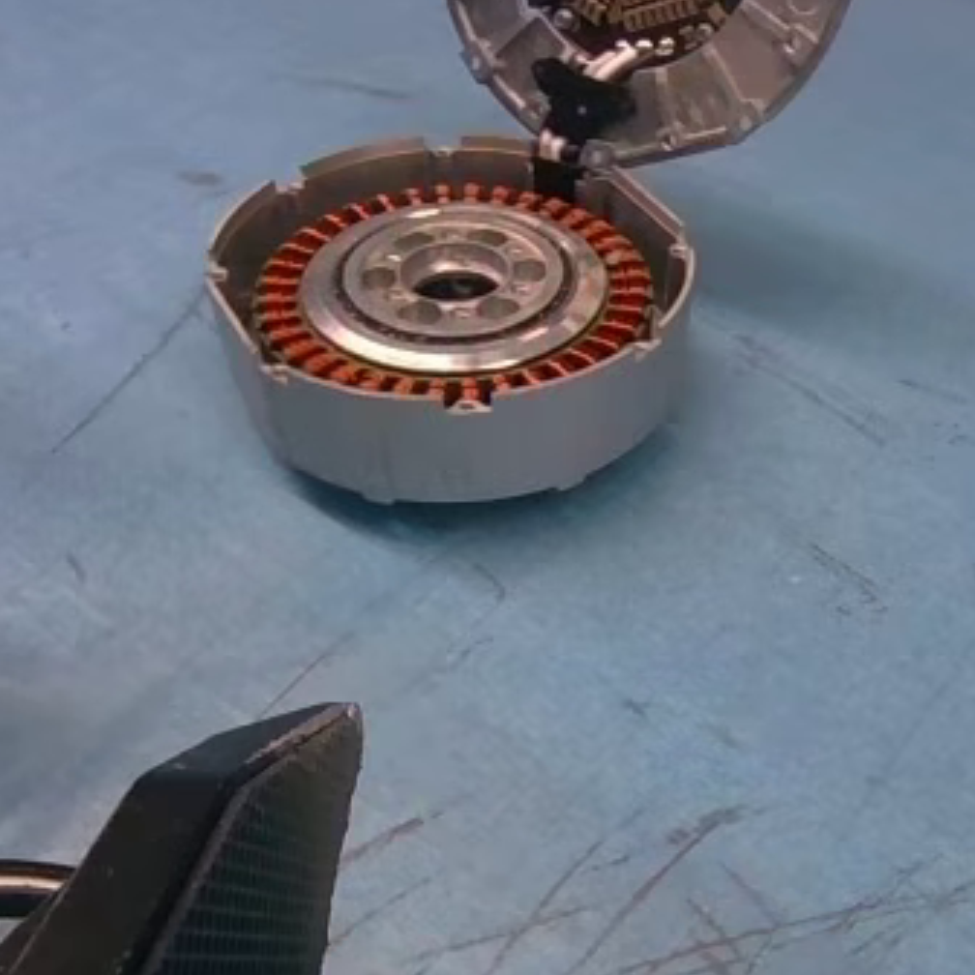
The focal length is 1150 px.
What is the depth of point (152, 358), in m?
0.26
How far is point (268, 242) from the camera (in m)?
0.24
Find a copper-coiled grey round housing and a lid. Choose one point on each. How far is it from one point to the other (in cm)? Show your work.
Copper-coiled grey round housing: pixel (390, 291), depth ≈ 22.8 cm
Lid: pixel (642, 36), depth ≈ 24.5 cm
Gap across the image ≈ 7.9 cm
Depth gap = 24.5 - 22.8 = 1.7 cm
Distance = √(gap across the image² + depth gap²) = √(7.9² + 1.7²) = 8.1 cm
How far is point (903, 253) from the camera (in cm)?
29.9
